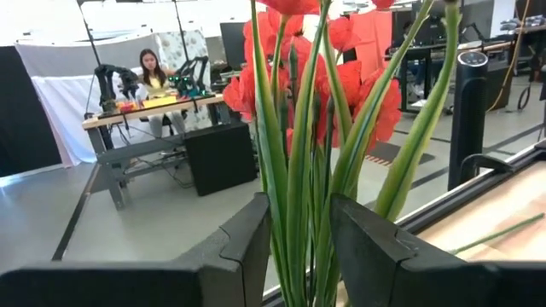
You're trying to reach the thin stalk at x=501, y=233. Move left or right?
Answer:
Right
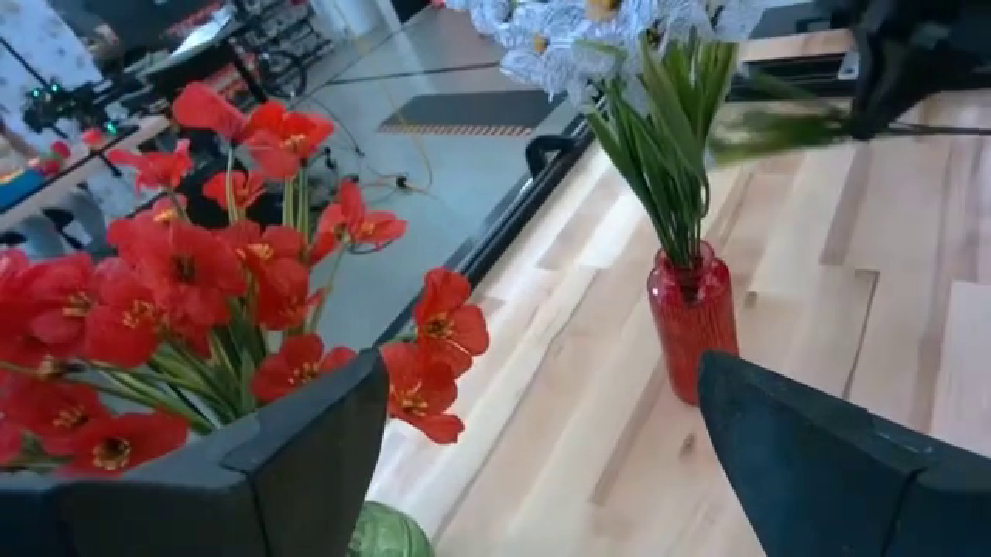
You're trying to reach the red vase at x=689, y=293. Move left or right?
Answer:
Right
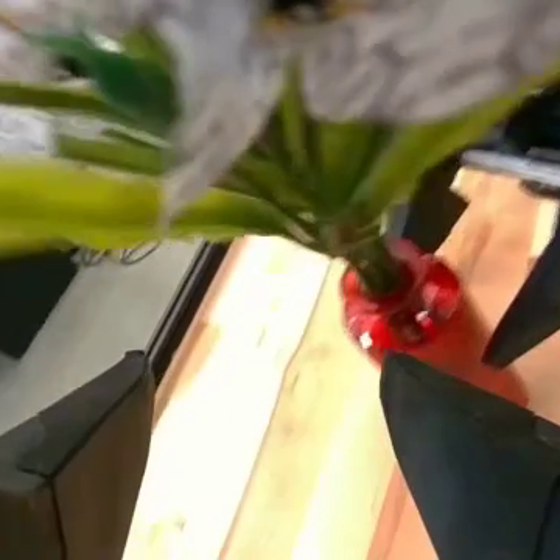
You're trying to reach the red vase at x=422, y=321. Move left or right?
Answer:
Right
